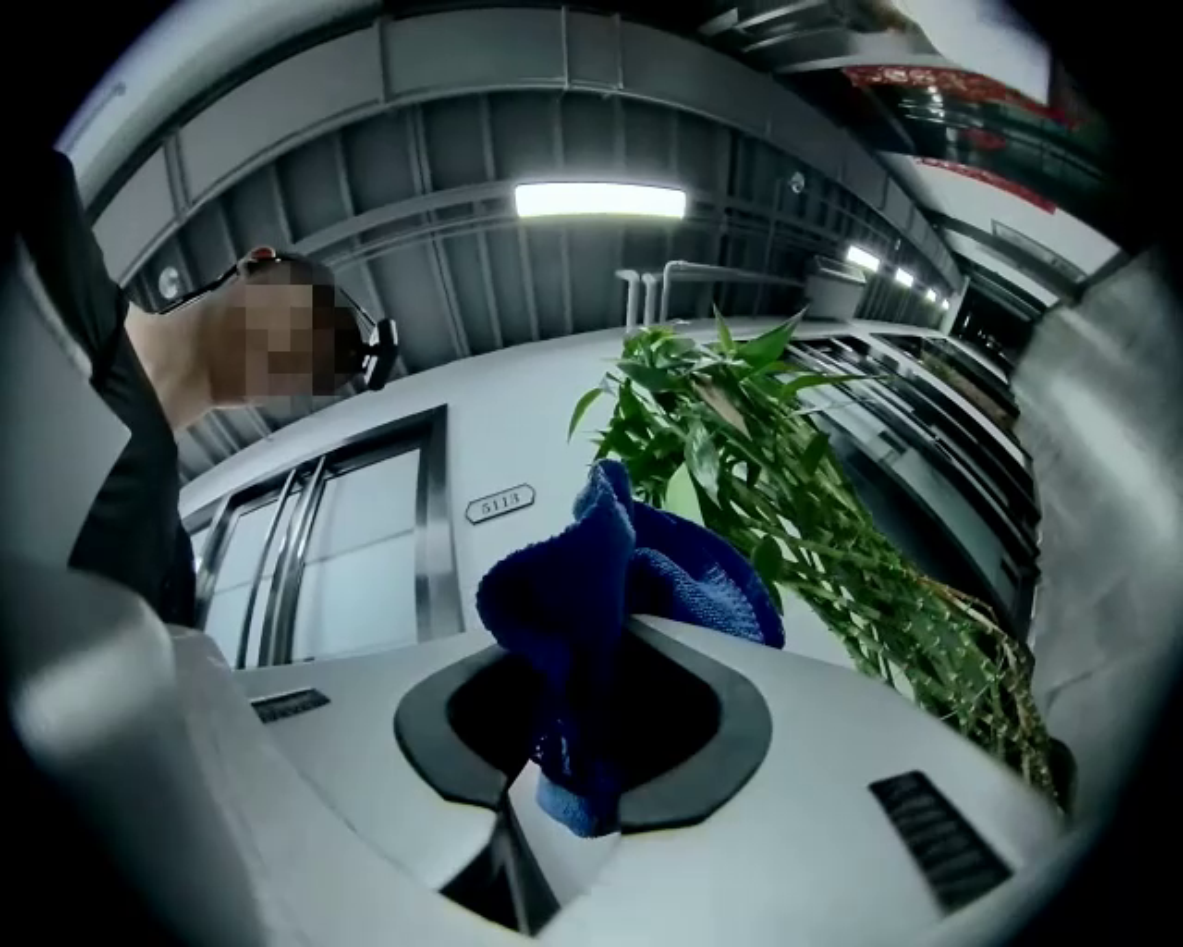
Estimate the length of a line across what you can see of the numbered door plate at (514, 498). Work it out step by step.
True span ≈ 27.0 cm
Edge pixels: (467, 514), (535, 492)
Apparent span = √((535 − 467)² + (514 − 492)²) = 71 px
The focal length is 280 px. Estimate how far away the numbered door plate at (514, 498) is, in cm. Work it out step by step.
Depth = focal length × true span ÷ apparent span = 280 × 27.0 ÷ 71 = 106.5 cm
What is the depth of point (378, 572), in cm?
88.2
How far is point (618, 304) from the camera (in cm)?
214.4
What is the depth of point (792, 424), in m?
0.41
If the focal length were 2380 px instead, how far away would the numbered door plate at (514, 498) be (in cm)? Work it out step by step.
Depth = focal length × true span ÷ apparent span = 2380 × 27.0 ÷ 71 = 905.1 cm
